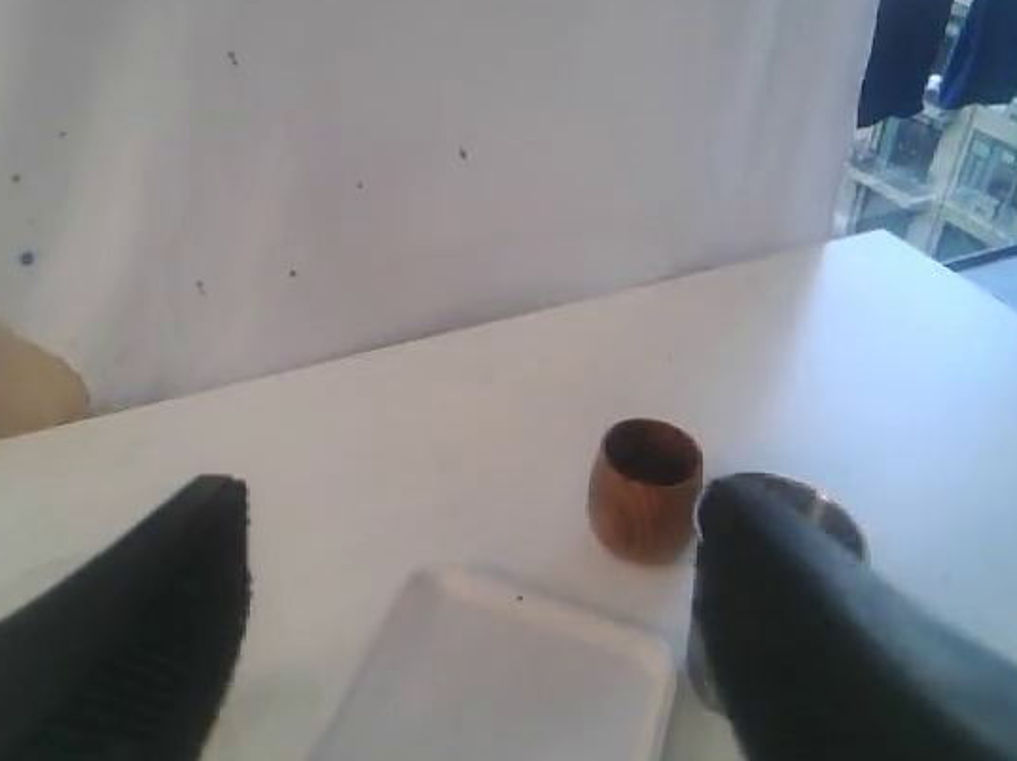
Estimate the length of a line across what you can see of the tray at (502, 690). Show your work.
Real span ~ 18.6 cm
Edge pixels: (358, 672), (675, 672)
Apparent span = 675 - 358 = 317 px
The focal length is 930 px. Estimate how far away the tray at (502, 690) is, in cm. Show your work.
Depth = focal length * real span / apparent span = 930 * 18.6 / 317 = 54.6 cm
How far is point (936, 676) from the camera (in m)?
0.074
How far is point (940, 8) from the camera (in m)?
1.505
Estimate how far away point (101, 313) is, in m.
0.704
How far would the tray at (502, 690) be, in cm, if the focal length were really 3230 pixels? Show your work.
Depth = focal length * real span / apparent span = 3230 * 18.6 / 317 = 189.5 cm
